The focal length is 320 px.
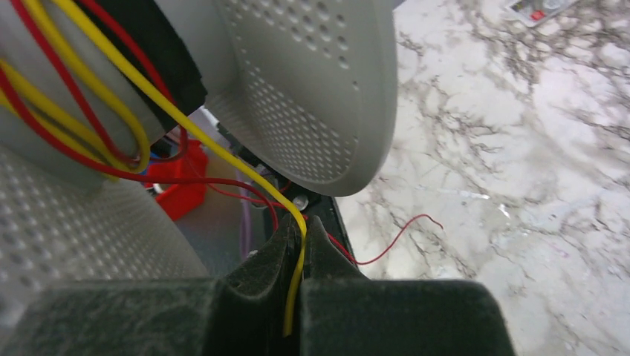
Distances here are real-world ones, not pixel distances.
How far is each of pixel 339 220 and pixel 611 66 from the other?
0.359 meters

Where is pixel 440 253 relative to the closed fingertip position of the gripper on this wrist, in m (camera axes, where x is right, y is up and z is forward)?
(0.142, -0.062, 0.204)

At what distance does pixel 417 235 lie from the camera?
378 millimetres

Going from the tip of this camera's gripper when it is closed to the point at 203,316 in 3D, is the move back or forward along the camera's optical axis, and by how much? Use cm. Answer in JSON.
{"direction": "back", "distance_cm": 11.7}

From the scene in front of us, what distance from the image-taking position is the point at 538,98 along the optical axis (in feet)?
1.237

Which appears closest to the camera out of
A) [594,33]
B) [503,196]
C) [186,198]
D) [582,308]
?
[582,308]

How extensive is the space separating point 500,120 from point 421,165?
10.7 centimetres

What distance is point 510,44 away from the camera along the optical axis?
0.439 m

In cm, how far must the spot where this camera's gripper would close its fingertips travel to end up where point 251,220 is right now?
42.9

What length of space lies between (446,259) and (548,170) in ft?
0.461

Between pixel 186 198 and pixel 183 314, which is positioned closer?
pixel 183 314

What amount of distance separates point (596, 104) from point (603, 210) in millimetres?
124

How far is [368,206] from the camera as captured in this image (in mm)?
440

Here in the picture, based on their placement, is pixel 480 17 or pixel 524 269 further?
pixel 480 17

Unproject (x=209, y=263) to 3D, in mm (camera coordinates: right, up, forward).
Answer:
(-191, -149, 570)

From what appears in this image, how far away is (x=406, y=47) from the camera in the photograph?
0.564m

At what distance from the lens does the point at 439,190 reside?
391 mm

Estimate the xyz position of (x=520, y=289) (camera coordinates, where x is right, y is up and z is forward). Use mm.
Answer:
(188, -102, 295)

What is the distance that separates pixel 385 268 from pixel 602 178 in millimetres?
232

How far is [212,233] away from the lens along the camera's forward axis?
1.997ft

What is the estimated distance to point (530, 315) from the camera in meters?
0.281

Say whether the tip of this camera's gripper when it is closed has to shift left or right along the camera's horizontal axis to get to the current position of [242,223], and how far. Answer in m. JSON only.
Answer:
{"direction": "left", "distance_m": 0.126}

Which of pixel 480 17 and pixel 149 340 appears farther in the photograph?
pixel 480 17

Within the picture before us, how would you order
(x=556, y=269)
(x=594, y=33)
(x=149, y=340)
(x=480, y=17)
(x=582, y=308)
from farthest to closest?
(x=480, y=17)
(x=594, y=33)
(x=556, y=269)
(x=582, y=308)
(x=149, y=340)

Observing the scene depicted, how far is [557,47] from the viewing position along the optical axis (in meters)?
0.396

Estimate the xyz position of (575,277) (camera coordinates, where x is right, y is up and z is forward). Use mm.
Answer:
(225, -85, 277)

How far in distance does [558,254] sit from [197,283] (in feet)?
1.157
